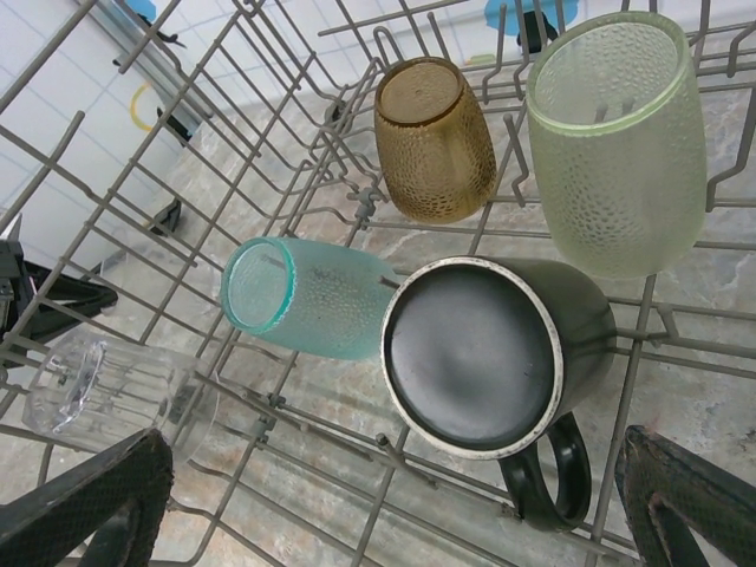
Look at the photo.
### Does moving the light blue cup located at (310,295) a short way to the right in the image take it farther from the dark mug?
no

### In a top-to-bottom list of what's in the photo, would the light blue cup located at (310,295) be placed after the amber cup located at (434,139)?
yes

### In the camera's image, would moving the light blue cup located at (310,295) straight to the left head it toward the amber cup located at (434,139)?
no

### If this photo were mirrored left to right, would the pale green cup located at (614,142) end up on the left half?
yes

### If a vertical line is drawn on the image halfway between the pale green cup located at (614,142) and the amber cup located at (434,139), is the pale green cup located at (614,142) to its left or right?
right

